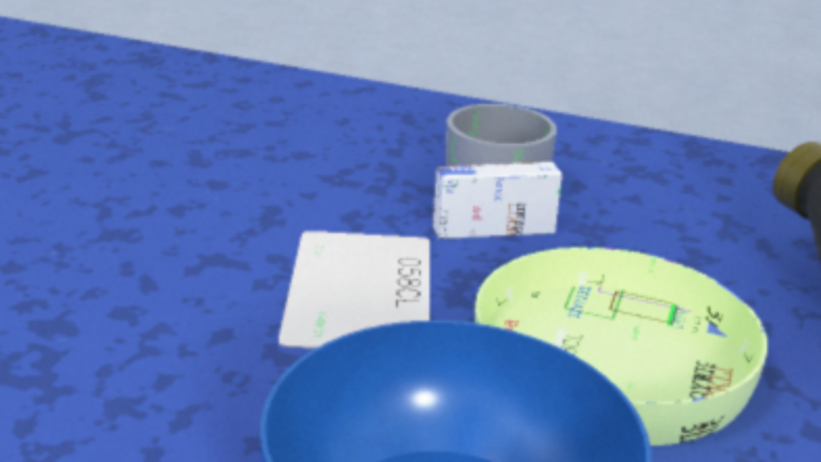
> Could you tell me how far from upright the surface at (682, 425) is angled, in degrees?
about 10°
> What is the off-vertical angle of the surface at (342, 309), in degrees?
about 90°
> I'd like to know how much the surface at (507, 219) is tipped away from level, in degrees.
about 90°
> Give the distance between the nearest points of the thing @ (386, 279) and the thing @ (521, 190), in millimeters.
about 5 mm
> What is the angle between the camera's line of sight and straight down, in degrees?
about 62°
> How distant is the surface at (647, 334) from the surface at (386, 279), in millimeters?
about 102 mm
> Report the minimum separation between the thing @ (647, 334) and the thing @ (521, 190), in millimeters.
about 45 mm
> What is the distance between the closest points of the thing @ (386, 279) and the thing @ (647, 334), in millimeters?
about 17 mm
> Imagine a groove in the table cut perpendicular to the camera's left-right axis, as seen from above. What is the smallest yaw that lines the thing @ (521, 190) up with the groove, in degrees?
about 77°
